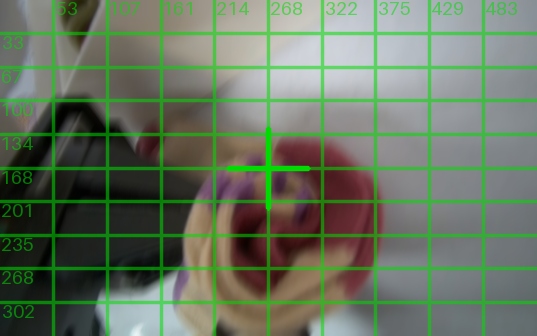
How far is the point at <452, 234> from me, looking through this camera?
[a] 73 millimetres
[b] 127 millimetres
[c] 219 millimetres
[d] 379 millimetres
[a]
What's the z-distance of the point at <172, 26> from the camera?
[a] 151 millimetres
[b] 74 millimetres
[b]
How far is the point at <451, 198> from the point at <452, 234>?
11 millimetres
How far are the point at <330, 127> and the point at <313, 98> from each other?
14 millimetres
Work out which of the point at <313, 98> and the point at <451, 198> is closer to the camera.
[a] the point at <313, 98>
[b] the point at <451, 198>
[b]
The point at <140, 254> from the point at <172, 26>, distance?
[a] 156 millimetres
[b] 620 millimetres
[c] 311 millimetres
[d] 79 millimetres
[d]
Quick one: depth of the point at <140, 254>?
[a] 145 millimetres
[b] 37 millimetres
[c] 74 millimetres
[c]
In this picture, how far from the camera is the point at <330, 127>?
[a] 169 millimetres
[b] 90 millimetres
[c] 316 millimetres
[b]
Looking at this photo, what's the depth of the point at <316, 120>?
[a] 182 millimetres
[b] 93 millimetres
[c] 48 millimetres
[b]
